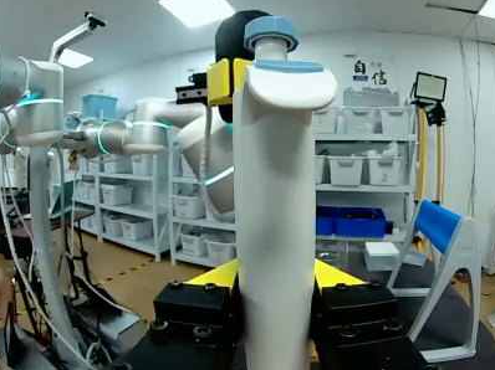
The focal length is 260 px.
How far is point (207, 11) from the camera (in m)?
2.209
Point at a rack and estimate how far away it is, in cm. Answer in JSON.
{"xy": [161, 217], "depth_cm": 289.5}
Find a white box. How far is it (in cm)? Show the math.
Pixel: (345, 168)
Edges: (330, 171), (361, 171)
Size in the image = 361 - 330 = 31 px
True size ≈ 25.1 cm
Distance = focal length × true size / size in the image = 260 × 25.1 / 31 = 210.5 cm
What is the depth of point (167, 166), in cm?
292.0
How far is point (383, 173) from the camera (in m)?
1.982
